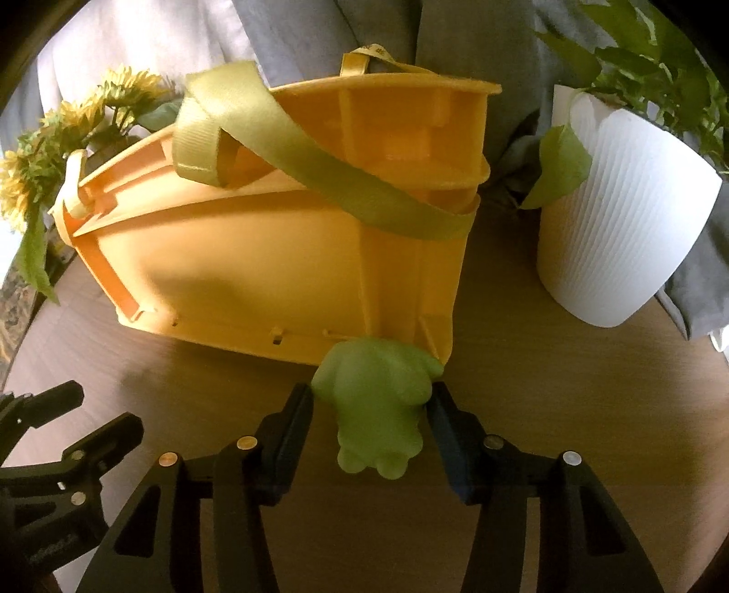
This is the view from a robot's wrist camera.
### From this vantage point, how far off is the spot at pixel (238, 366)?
The depth is 0.163 m.

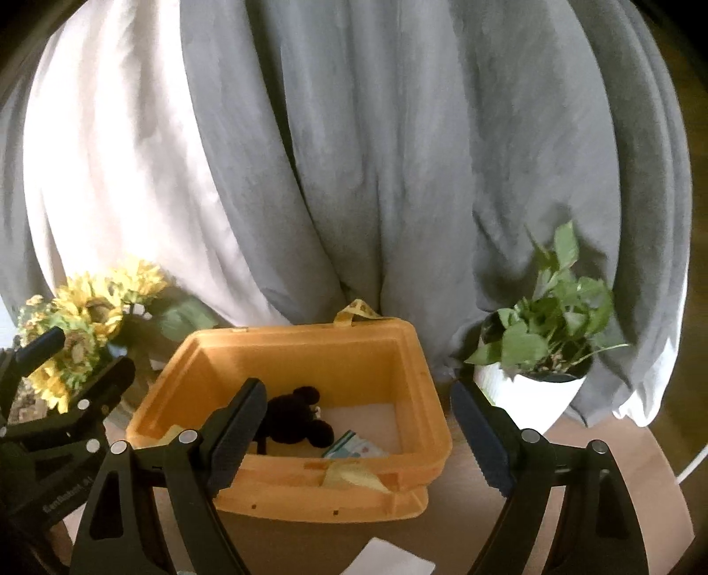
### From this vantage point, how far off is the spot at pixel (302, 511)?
The depth is 0.224 m.

